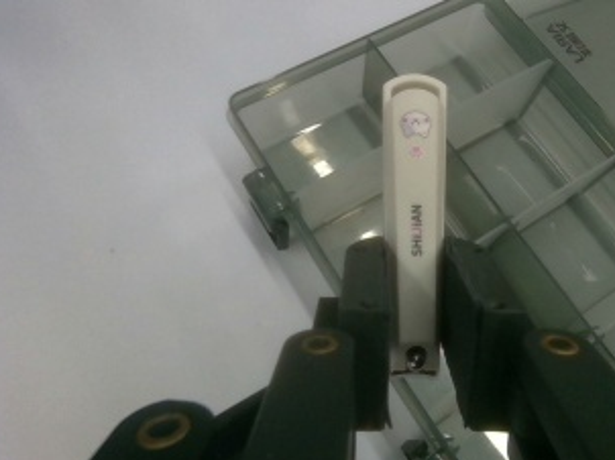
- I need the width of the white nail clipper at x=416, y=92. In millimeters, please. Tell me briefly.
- The width of the white nail clipper at x=416, y=92 is 11 millimeters.
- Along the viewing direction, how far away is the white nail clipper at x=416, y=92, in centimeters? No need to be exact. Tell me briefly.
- From the viewpoint of this photo, the white nail clipper at x=416, y=92 is 9 centimeters away.
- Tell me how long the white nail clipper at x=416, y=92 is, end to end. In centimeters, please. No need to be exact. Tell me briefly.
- Measured along its longest side, the white nail clipper at x=416, y=92 is about 6 centimeters.
